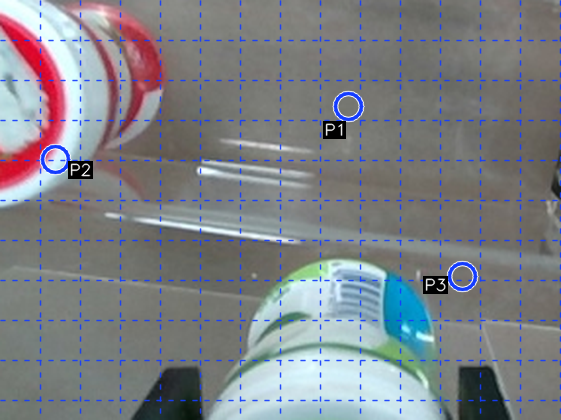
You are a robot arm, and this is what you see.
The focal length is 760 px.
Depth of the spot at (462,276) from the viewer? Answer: The camera is 22.4 centimetres from the spot at (462,276).
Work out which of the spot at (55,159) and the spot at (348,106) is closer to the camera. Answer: The spot at (55,159), it seems.
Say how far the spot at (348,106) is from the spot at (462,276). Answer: 14.5 centimetres or so.
